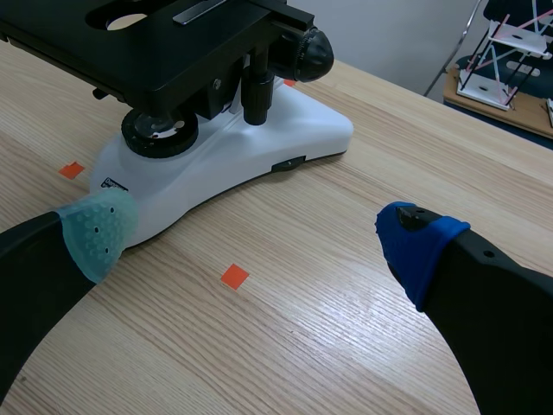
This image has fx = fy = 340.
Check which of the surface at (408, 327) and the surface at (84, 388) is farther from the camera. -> the surface at (408, 327)
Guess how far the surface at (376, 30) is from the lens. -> 1380 mm
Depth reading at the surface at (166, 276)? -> 308 mm
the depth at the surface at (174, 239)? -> 330 mm
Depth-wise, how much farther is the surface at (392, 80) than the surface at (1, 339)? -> 1430 mm
